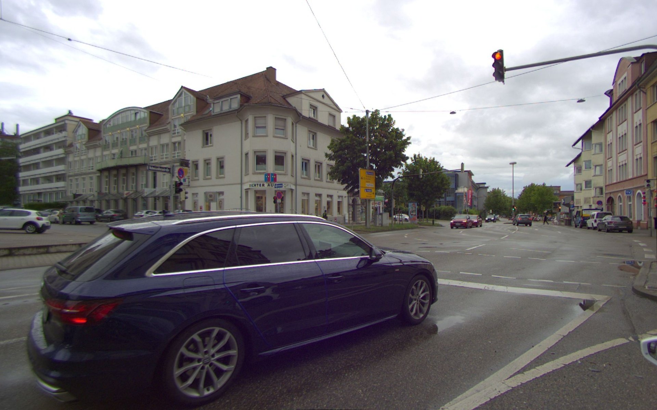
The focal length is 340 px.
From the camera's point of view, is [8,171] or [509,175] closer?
[509,175]

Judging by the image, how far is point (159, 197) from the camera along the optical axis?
4337 centimetres

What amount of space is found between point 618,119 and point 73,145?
78.7 m

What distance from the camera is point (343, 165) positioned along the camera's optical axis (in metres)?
30.1

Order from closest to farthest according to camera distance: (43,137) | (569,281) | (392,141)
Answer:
(569,281) < (392,141) < (43,137)

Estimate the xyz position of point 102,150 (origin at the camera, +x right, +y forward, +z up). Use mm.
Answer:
(-34501, 50870, 8275)

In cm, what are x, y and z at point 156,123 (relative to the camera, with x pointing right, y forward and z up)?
(-2212, 4274, 1020)

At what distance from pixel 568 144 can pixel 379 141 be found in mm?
49138

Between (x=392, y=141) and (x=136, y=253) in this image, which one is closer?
(x=136, y=253)

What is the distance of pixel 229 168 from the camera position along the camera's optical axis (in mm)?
34754

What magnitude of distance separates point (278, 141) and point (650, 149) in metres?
34.3

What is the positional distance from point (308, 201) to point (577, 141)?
52396 millimetres

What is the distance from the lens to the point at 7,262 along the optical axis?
34.0 feet

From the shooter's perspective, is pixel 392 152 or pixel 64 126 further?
pixel 64 126

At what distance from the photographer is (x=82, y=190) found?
54.7m

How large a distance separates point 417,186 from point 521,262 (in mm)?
42878

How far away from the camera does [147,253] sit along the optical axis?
8.26 ft

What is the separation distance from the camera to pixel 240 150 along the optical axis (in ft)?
111

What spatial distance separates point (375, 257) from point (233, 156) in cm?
3285

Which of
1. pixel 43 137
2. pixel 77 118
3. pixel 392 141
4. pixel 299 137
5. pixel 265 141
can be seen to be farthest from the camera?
pixel 43 137

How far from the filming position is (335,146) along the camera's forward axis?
3151 centimetres

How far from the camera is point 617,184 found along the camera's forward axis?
40.0 metres

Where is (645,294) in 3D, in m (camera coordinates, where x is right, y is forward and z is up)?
(5.53, 5.93, -1.48)
